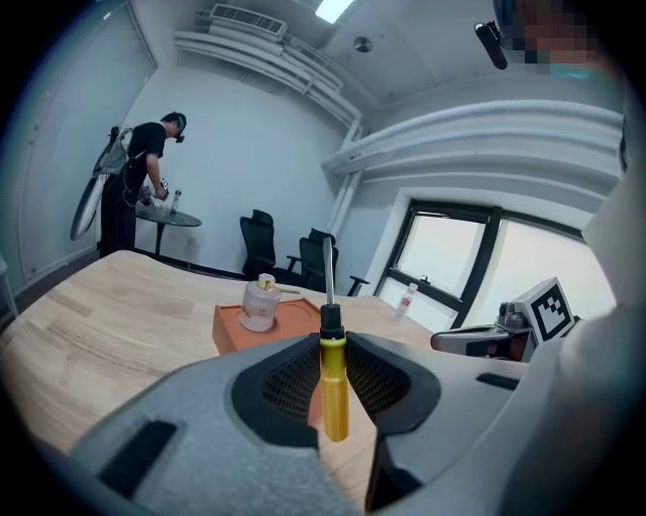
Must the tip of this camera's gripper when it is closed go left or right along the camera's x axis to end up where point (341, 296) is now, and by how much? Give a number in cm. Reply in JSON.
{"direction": "right", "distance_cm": 6.8}

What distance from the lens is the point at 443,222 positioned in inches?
51.30

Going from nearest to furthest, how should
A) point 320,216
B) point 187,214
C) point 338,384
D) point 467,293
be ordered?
point 338,384 → point 467,293 → point 187,214 → point 320,216

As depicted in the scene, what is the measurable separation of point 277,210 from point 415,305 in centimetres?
198.7

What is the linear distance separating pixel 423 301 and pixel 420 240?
645 mm

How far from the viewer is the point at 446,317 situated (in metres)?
1.075

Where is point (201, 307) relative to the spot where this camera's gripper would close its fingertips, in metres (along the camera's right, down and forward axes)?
(-0.325, 0.071, 0.201)

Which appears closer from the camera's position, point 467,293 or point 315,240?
point 467,293

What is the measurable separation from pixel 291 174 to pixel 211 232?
1269 millimetres

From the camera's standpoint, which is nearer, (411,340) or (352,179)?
(411,340)

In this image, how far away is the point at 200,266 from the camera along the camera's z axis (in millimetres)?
1629

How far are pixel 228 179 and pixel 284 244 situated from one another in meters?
1.109

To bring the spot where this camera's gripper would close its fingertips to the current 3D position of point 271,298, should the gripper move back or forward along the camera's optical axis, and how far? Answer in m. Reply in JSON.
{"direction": "forward", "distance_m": 0.134}

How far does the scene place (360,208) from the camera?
191.0cm

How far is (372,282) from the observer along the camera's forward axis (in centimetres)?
165.1

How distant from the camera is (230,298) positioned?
1.331ft

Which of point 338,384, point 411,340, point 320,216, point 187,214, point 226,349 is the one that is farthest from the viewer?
point 320,216

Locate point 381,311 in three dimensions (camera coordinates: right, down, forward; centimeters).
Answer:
(28.5, 28.4, 76.3)

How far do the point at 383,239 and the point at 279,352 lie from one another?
1.599 meters

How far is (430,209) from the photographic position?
54.63 inches

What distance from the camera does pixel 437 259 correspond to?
1294 millimetres

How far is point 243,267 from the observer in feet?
4.616

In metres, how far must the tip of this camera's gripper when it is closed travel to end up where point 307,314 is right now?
0.282

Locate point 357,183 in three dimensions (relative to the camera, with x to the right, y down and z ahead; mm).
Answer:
(395, -972, 1846)

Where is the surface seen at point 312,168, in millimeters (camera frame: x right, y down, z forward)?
(-212, -1281, 1985)

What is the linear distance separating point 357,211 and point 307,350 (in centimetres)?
202.1
